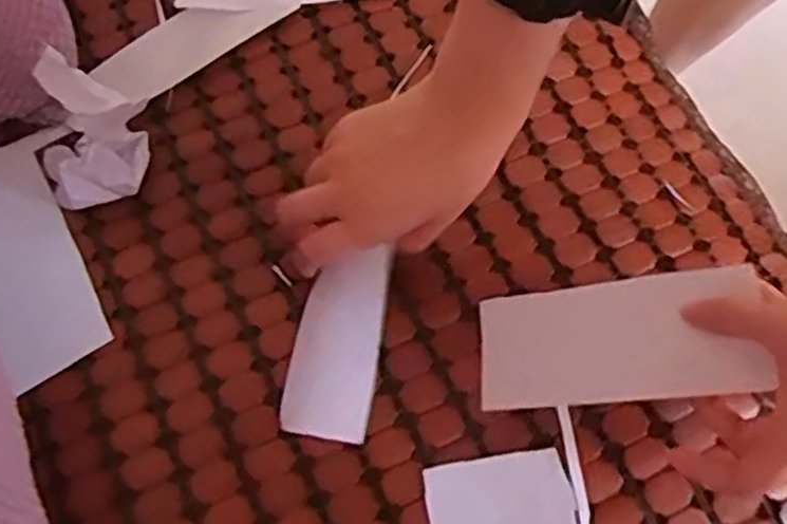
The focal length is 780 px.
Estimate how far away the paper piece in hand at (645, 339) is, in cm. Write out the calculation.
Endpoints: (480, 378), (771, 356)
Actual span ≈ 14.5 cm
Span in the image = sqrt((771 - 480)^2 + (378 - 356)^2) = 292 px
Depth = focal length * actual span / span in the image = 780 * 14.5 / 292 = 38.7 cm
